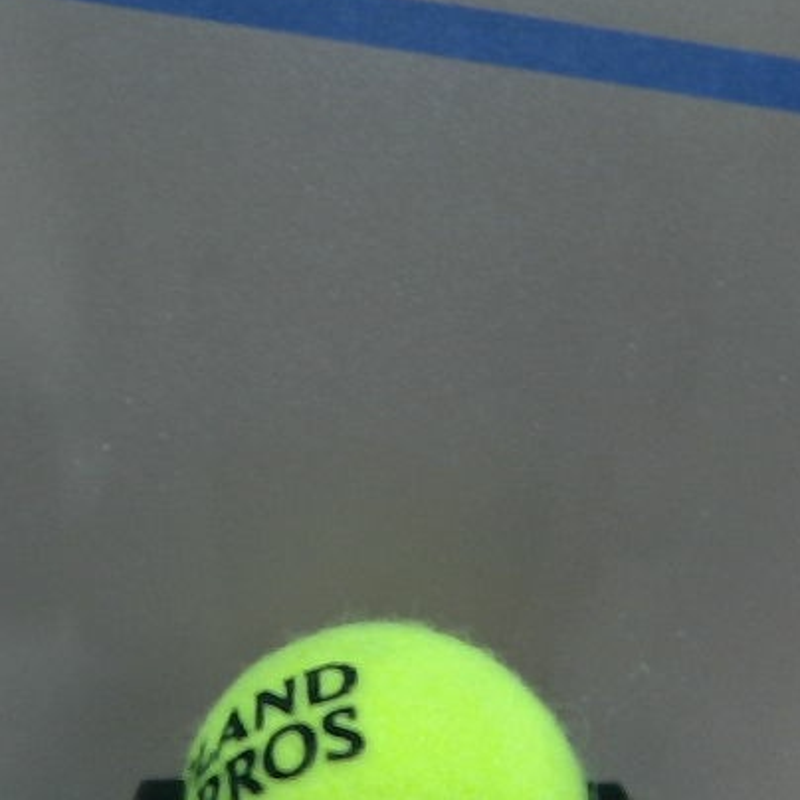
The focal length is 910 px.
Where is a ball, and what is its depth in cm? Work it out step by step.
Pixel: (365, 709)
Opposite edges: (210, 710), (547, 710)
Size in pixels = 547 - 210 = 337 px
Actual size ≈ 5.3 cm
Depth = focal length * actual size / size in pixels = 910 * 5.3 / 337 = 14.3 cm
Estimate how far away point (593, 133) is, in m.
0.178
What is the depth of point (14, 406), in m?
0.179
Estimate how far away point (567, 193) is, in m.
0.179
